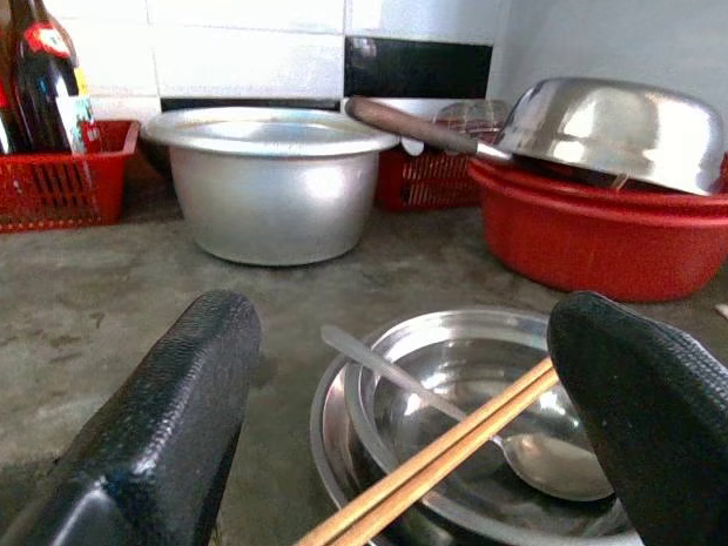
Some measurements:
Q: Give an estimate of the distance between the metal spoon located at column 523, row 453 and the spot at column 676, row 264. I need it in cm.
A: Roughly 25.1cm
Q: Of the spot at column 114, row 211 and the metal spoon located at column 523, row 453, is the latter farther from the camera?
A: No
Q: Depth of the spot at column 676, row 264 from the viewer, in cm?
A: Roughly 38.3cm
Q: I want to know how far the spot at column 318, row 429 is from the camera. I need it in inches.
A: Roughly 8.8in
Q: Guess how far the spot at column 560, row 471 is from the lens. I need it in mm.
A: Roughly 224mm
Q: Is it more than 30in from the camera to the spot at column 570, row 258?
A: No
